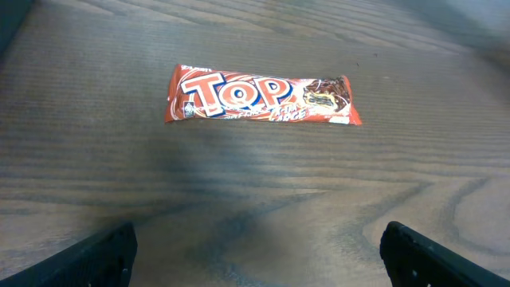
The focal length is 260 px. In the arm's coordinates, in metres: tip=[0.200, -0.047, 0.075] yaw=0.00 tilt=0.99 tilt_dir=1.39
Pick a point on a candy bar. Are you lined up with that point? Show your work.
Candy bar: pixel (259, 100)
Spot straight below the gripper: (220, 257)
Offset right in the image: about 0.022 m
Offset up in the image: about 0.121 m
Image right, in the arm's axes = (cos(yaw), sin(yaw)) = (cos(0.00), sin(0.00)) = (1.000, 0.000)
Image up, in the arm's axes = (-sin(yaw), cos(yaw)) = (0.000, 1.000)
Move = offset right * image right + offset up * image up = 0.022 * (1.000, 0.000) + 0.121 * (0.000, 1.000) = (0.022, 0.121) m
Goal = tip + move = (0.200, -0.047) + (0.022, 0.121) = (0.222, 0.074) m
Length of the move = sqrt(0.022^2 + 0.121^2) = 0.123 m
Lined up (within 0.02 m)? 0.123 >= 0.02, so no
